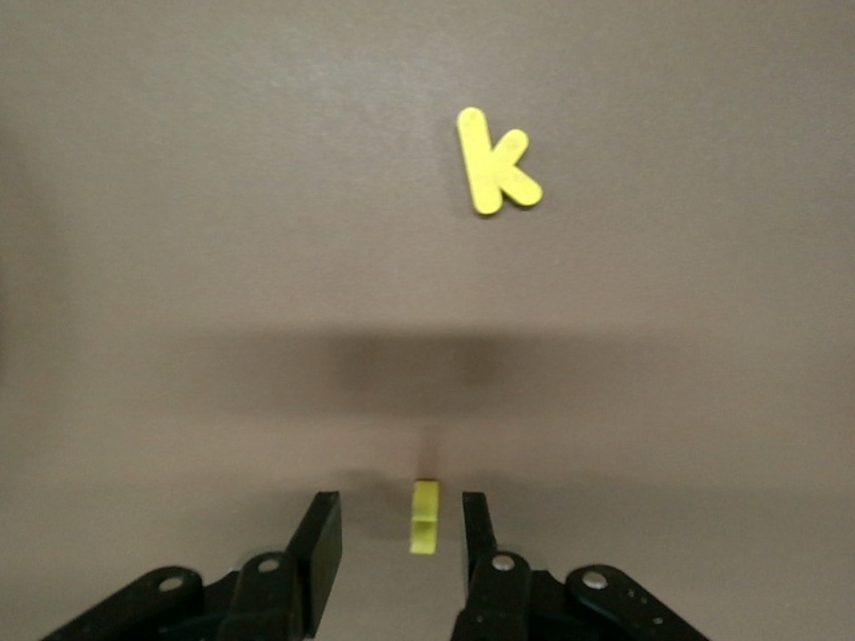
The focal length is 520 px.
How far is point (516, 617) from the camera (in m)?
0.090
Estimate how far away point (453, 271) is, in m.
0.177
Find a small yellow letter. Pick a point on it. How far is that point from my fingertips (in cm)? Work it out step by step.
Where the fingertips would meet: pixel (399, 521), depth ≈ 16.4 cm
Small yellow letter: pixel (494, 172), depth ≈ 16.6 cm
Ahead = object depth - fingertip depth = 16.6 - 16.4 = 0.2 cm
Right of the fingertips ≈ 3.1 cm
Down from the fingertips ≈ -11.2 cm
Distance = sqrt(ahead^2 + right^2 + down^2) = sqrt(0.2^2 + 3.1^2 + (-11.2)^2) = 11.6 cm
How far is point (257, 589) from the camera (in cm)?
10.7
